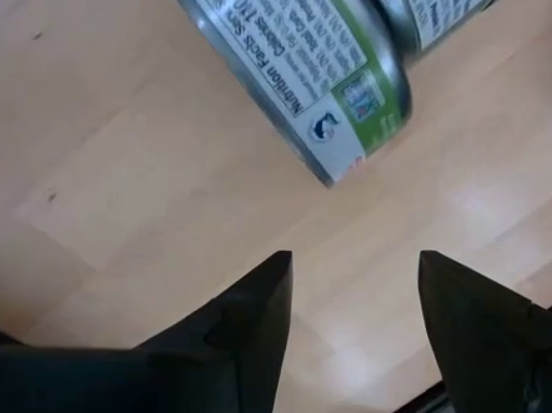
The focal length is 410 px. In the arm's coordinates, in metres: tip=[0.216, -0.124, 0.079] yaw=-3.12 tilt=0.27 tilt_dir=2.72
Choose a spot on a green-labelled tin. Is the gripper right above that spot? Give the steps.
Green-labelled tin: at (295, 59)
Where the gripper would land: (285, 157)
Error right in the picture ≈ -0.011 m (measured parallel to the ground, though from here the point appears right of the landing spot)
Error up in the picture ≈ 0.054 m
Picture right, in the arm's axes = (cos(yaw), sin(yaw)) = (cos(-3.12), sin(-3.12)) = (-1.000, -0.022)
Picture up, in the arm's axes = (-sin(yaw), cos(yaw)) = (0.022, -1.000)
Move = error right × picture right + error up × picture up = -0.011 × (-1.000, -0.022) + 0.054 × (0.022, -1.000) = (0.012, -0.054) m
New position = tip + move = (0.216, -0.124) + (0.012, -0.054) = (0.228, -0.178) m
Length of the move = √(0.012² + (-0.054)²) = 0.055 m
Lined up (within 0.02 m)? 0.055 ≥ 0.02, so no
